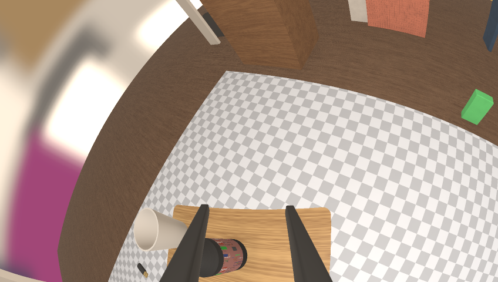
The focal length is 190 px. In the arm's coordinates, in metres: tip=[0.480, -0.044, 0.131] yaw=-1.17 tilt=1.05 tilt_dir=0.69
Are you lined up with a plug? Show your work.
Plug: pixel (142, 270)
Going straight down, the gripper lands at: (297, 222)
Error right in the image ≈ -0.357 m
Error up in the image ≈ -0.137 m
Image right, in the arm's axes = (cos(yaw), sin(yaw)) = (cos(-1.17), sin(-1.17)) = (0.390, -0.921)
Image up, in the arm's axes = (-sin(yaw), cos(yaw)) = (0.921, 0.390)
Move = error right × image right + error up × image up = -0.357 × (0.390, -0.921) + (-0.137) × (0.921, 0.390) = (-0.265, 0.275) m
Goal = tip + move = (0.480, -0.044) + (-0.265, 0.275) = (0.215, 0.231) m
Length of the move = √((-0.265)² + 0.275²) = 0.382 m
Lined up (within 0.02 m)? 0.382 ≥ 0.02, so no
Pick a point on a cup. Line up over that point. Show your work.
Cup: pixel (165, 231)
Going straight down, the gripper lands at: (297, 222)
Error right in the image ≈ -0.204 m
Error up in the image ≈ -0.023 m
Image right, in the arm's axes = (cos(yaw), sin(yaw)) = (cos(-1.17), sin(-1.17)) = (0.390, -0.921)
Image up, in the arm's axes = (-sin(yaw), cos(yaw)) = (0.921, 0.390)
Move = error right × image right + error up × image up = -0.204 × (0.390, -0.921) + (-0.023) × (0.921, 0.390) = (-0.101, 0.179) m
Goal = tip + move = (0.480, -0.044) + (-0.101, 0.179) = (0.379, 0.135) m
Length of the move = √((-0.101)² + 0.179²) = 0.206 m
Lined up already (within 0.02 m)? 0.206 ≥ 0.02, so no
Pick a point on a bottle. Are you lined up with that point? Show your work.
Bottle: pixel (222, 257)
Going straight down, the gripper lands at: (297, 222)
Error right in the image ≈ -0.084 m
Error up in the image ≈ -0.049 m
Image right, in the arm's axes = (cos(yaw), sin(yaw)) = (cos(-1.17), sin(-1.17)) = (0.390, -0.921)
Image up, in the arm's axes = (-sin(yaw), cos(yaw)) = (0.921, 0.390)
Move = error right × image right + error up × image up = -0.084 × (0.390, -0.921) + (-0.049) × (0.921, 0.390) = (-0.078, 0.058) m
Goal = tip + move = (0.480, -0.044) + (-0.078, 0.058) = (0.402, 0.014) m
Length of the move = √((-0.078)² + 0.058²) = 0.097 m
Lined up (within 0.02 m)? 0.097 ≥ 0.02, so no
